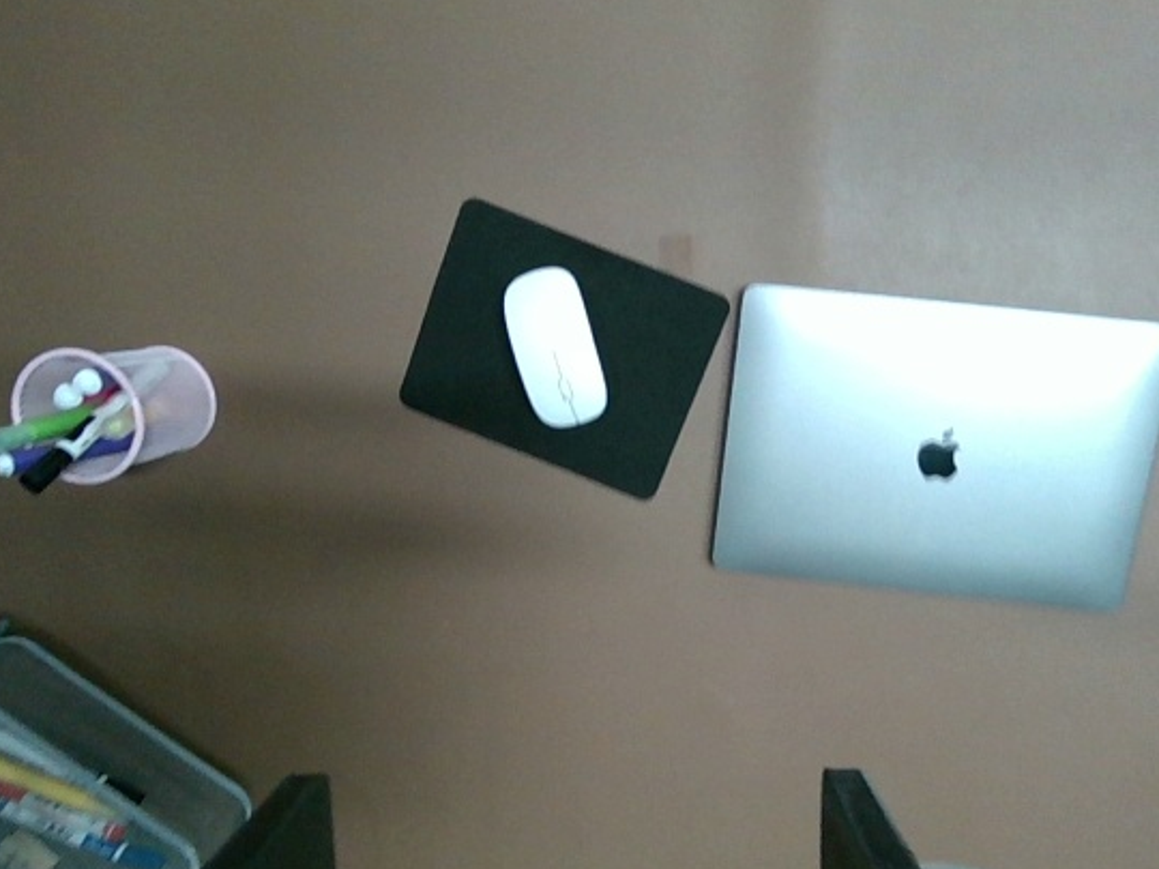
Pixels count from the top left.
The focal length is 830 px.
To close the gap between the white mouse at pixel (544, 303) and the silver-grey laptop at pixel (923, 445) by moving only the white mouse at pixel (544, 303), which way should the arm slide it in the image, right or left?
Right.
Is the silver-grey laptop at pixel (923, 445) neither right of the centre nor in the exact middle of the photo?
No.
